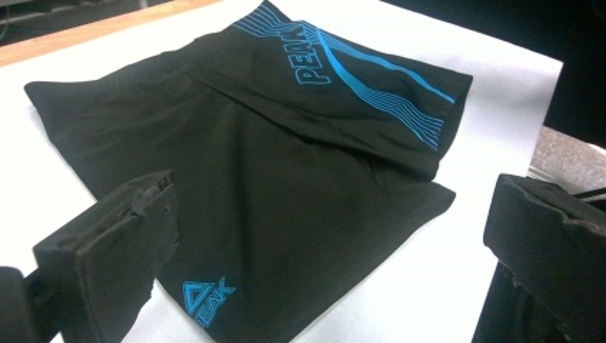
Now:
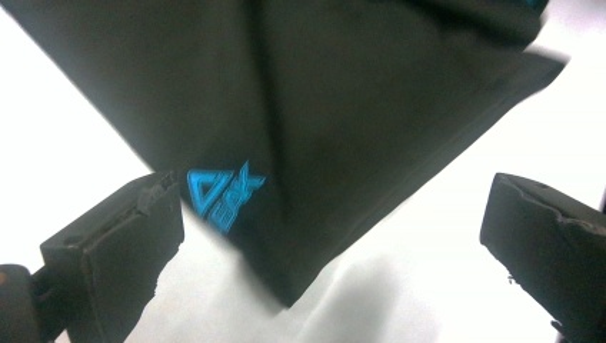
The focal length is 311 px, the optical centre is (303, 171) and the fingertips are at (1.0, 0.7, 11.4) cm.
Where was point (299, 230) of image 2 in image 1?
[258, 326]
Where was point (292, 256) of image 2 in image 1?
out of view
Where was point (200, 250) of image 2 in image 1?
[184, 338]
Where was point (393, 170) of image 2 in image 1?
[329, 279]
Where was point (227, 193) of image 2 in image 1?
[209, 298]
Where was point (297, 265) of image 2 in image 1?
out of view
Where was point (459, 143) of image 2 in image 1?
[378, 257]
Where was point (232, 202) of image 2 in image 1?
[212, 304]
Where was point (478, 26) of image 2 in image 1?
[394, 167]
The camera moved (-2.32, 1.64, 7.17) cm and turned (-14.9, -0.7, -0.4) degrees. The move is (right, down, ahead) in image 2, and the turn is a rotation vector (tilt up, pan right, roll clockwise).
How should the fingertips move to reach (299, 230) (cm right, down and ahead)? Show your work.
Match in image 1: (258, 326)
Lens distortion: small
Corrected for the turn = (258, 326) rotated by (14.9, 0.7, 0.4) degrees = (265, 234)
Disparity in x = 265 - 299 = -34 px
Pixels from centre = 265 - 303 = -38 px
Depth = (focal length * move right - pixels from centre * move ahead) / disparity = (311 * (-2.32) - (-38) * 7.17) / (-34) = (-721.52 - (-272.46)) / (-34) = -449.06 / (-34) = 13.2 cm
Right of the camera = (x - centre x) * depth / focal length = (299 - 303) * 13.2 / 311 = -0.2 cm
Down from the camera = (y - centre y) * depth / focal length = (230 - 171) * 13.2 / 311 = 2.5 cm
From the fingertips = (right, down, depth) - fingertips = (-0.2, 2.5, 13.2) - (1.0, 0.7, 11.4) = (-1.2, 1.8, 1.8) cm
Would closing now pinch that exact spot? no
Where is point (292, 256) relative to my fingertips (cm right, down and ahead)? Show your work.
Match in image 1: out of view, so can't triangulate
Estimated depth: about 12.1 cm
Right of the camera = (x - centre x) * depth / focal length = (292 - 303) * 12.1 / 311 = -0.4 cm
Down from the camera = (y - centre y) * depth / focal length = (256 - 171) * 12.1 / 311 = 3.3 cm
From the fingertips = (right, down, depth) - fingertips = (-0.4, 3.3, 12.1) - (1.0, 0.7, 11.4) = (-1.4, 2.6, 0.7) cm
Would closing now pinch that exact spot? no
